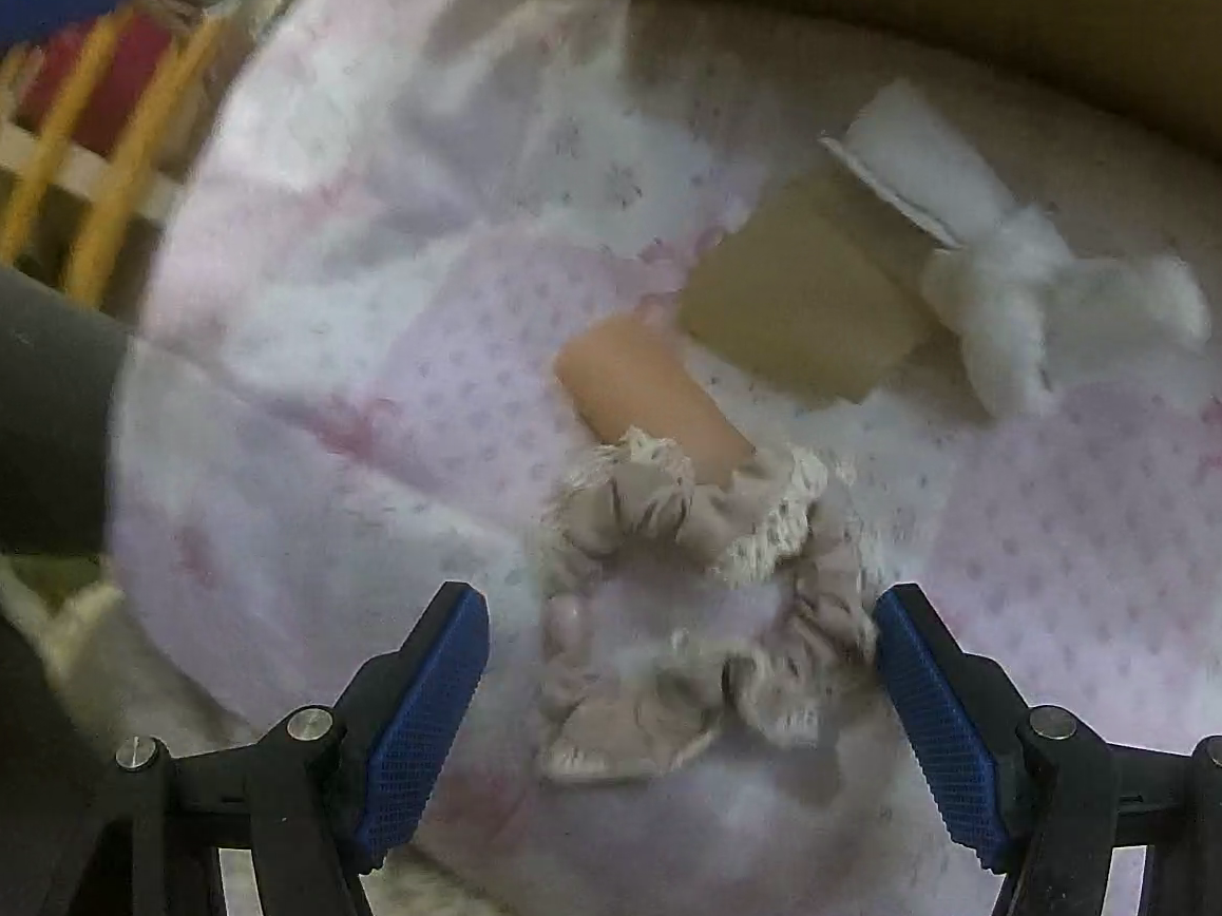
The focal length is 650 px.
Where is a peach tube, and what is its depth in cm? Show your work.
Location: (648, 392)
Edge pixels: (608, 442), (691, 376)
Size in the image = sqrt((691 - 608)^2 + (442 - 376)^2) = 106 px
True size ≈ 2.1 cm
Depth = focal length * true size / size in the image = 650 * 2.1 / 106 = 12.9 cm
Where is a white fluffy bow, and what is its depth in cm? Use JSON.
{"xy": [1028, 297], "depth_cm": 9.5}
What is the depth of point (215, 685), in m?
0.16
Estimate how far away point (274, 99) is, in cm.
19.7
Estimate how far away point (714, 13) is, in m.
0.15
